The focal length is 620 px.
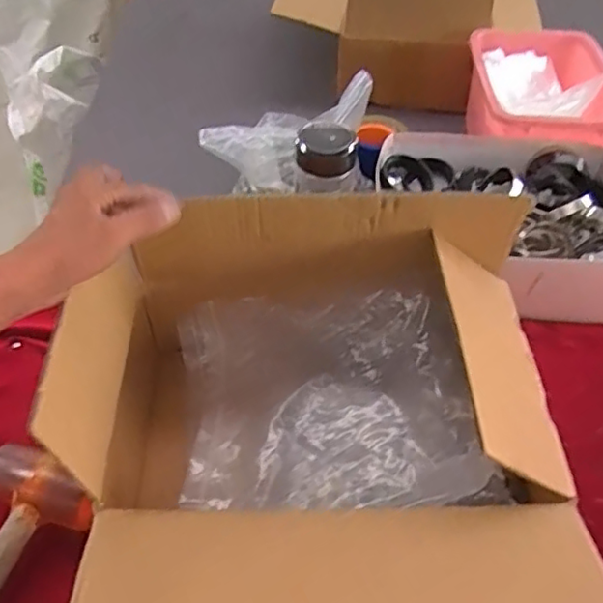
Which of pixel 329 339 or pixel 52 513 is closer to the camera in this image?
pixel 52 513

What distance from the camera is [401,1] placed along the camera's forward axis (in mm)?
1138

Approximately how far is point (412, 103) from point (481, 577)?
0.811 metres

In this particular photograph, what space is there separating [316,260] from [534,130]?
0.404 meters

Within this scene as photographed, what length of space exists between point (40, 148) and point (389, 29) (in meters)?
0.697

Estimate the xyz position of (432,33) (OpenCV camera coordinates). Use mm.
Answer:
(257, -527, 1225)

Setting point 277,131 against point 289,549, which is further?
point 277,131

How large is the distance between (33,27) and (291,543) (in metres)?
1.509

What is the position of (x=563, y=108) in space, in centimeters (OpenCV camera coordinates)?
(37.8, -27.8, 90.4)

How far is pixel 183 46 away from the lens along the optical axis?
1449mm

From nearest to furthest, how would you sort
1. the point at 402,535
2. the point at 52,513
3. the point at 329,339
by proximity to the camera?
1. the point at 402,535
2. the point at 52,513
3. the point at 329,339

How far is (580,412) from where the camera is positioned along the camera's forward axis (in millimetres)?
674

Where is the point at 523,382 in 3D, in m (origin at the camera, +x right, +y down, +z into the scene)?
(0.189, 0.069, 0.538)

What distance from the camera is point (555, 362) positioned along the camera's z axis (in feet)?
2.310

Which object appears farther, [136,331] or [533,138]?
[533,138]

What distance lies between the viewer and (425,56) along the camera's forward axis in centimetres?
103.5

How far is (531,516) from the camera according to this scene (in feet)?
1.558

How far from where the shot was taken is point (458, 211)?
0.560m

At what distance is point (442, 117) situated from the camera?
3.538 ft

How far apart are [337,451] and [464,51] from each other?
2.460 feet

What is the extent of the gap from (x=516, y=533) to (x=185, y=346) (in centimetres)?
37.8

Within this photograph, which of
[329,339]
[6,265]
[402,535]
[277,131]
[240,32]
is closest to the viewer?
[6,265]

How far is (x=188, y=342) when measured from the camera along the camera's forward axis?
26.77 inches
